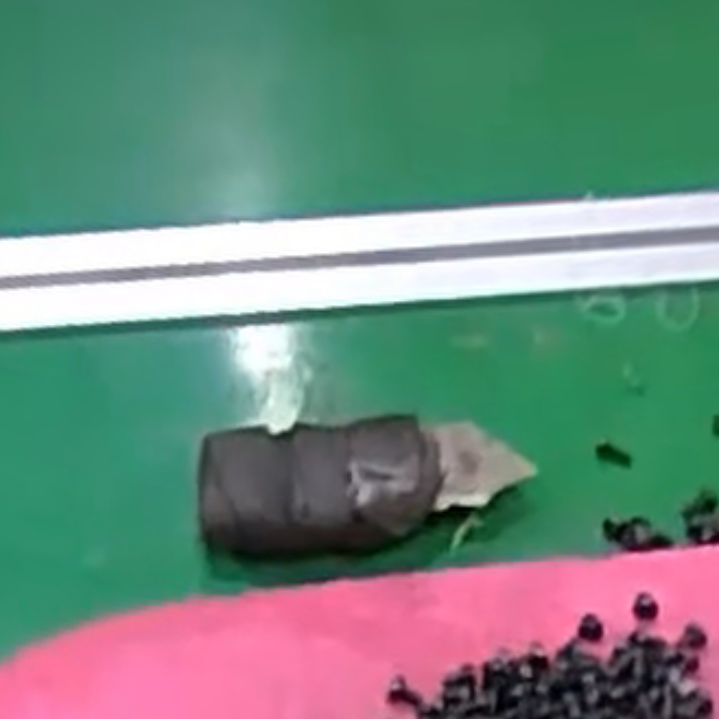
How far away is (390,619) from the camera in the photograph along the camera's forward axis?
35.3 cm

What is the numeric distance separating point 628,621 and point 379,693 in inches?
2.13

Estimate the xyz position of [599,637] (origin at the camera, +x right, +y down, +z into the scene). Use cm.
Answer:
(4.8, 5.5, 34.7)

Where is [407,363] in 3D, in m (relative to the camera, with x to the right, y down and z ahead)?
(0.012, 0.001, 0.431)

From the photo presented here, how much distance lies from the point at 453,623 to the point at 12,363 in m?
0.14

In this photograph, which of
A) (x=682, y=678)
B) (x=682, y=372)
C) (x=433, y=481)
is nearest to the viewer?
(x=682, y=678)

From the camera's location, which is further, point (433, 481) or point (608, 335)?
point (608, 335)

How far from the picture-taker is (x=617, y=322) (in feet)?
1.41

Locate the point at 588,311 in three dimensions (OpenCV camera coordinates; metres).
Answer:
(0.058, -0.012, 0.431)

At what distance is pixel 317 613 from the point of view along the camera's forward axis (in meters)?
0.35

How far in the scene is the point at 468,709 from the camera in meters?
0.33

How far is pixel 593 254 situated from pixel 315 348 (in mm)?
86

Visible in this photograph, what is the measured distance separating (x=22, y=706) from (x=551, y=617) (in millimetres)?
108

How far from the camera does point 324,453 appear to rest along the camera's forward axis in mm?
374

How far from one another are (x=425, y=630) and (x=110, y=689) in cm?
6.5

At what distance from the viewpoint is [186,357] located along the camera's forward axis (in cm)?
42.0

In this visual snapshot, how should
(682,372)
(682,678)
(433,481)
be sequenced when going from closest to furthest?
1. (682,678)
2. (433,481)
3. (682,372)

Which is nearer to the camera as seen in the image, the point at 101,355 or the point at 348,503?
the point at 348,503

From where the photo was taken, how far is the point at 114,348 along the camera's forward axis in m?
0.43

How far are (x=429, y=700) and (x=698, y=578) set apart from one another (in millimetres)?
68

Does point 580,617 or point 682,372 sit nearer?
point 580,617

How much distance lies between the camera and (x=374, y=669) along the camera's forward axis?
34.1cm

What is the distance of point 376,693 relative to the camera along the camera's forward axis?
1.100ft
